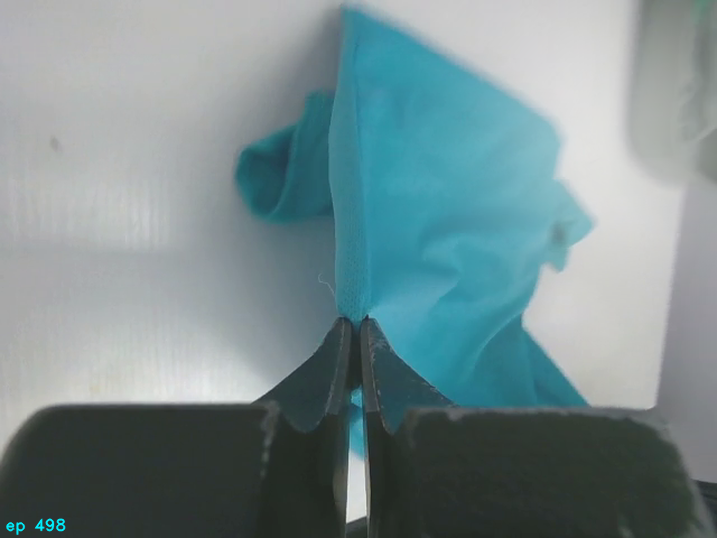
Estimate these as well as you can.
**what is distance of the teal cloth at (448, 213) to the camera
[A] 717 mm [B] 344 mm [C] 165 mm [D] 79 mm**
[B] 344 mm

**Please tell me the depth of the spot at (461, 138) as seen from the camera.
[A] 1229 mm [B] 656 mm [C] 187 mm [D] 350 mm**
[D] 350 mm

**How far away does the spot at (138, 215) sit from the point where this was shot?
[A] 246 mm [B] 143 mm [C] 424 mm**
[A] 246 mm

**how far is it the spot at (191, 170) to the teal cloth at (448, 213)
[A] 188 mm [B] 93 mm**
[A] 188 mm

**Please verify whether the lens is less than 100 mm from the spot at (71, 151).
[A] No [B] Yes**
[A] No

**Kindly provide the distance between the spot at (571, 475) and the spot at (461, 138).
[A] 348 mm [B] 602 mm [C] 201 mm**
[A] 348 mm

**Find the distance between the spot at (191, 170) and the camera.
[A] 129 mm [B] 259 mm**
[B] 259 mm

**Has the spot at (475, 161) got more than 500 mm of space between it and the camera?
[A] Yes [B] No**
[B] No

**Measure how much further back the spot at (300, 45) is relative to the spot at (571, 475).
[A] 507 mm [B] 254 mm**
[B] 254 mm

